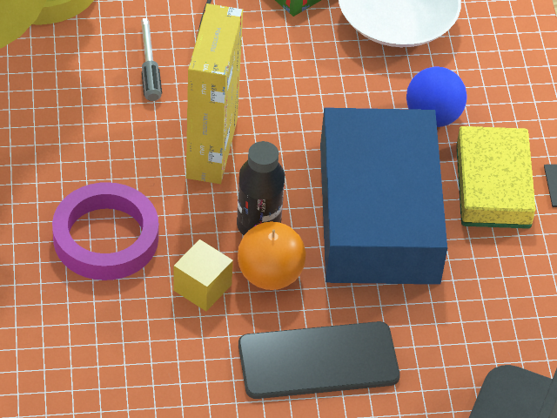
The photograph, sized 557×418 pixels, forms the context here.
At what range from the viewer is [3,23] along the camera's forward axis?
1.862 meters

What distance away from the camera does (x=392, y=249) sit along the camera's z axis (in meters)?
1.920

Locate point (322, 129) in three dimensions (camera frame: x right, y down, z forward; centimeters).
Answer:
(4.6, -8.4, 204.5)

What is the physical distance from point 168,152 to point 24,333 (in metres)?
0.271

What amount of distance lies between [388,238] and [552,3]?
0.448 metres

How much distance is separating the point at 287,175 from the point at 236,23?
18.8cm

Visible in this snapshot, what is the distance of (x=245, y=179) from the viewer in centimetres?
193.2

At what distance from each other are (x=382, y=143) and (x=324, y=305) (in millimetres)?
183

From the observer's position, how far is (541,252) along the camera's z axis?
6.562 ft

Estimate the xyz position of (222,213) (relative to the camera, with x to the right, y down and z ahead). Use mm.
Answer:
(-58, 5, 2010)

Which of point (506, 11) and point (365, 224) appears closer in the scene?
point (365, 224)

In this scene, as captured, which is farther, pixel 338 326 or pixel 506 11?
pixel 506 11

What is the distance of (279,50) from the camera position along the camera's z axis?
2.158 m

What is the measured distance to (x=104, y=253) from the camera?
1941 mm

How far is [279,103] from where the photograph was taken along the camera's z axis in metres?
2.109

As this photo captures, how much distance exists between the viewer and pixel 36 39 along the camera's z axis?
2149mm

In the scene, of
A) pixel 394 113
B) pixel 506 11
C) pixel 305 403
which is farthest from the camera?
pixel 506 11
